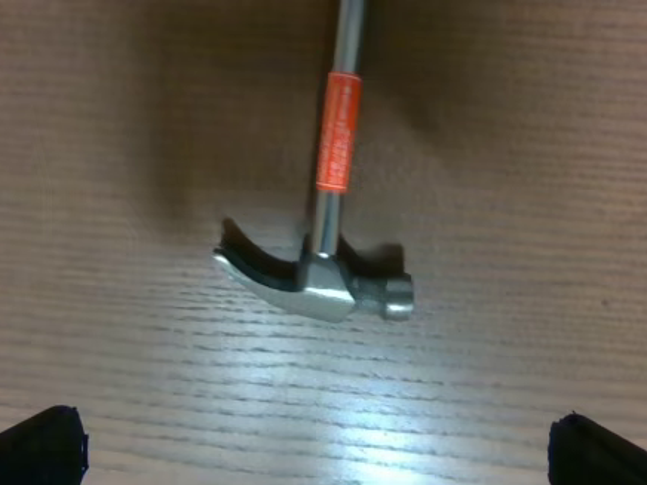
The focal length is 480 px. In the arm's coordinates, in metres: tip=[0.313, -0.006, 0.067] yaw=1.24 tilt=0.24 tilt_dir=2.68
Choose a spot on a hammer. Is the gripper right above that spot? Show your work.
Hammer: at (310, 286)
Where the gripper would land: (309, 325)
Error right in the picture ≈ 0.001 m
Error up in the picture ≈ 0.014 m
Picture right, in the arm's axes = (cos(yaw), sin(yaw)) = (cos(1.24), sin(1.24)) = (0.325, 0.946)
Picture up, in the arm's axes = (-sin(yaw), cos(yaw)) = (-0.946, 0.325)
Move = error right · picture right + error up · picture up = 0.001 · (0.325, 0.946) + 0.014 · (-0.946, 0.325) = (-0.013, 0.005) m
Target = tip + move = (0.313, -0.006) + (-0.013, 0.005) = (0.300, -0.001) m
Length of the move = √((-0.013)² + 0.005²) = 0.014 m
Lined up (within 0.02 m)? 0.014 < 0.02, so yes
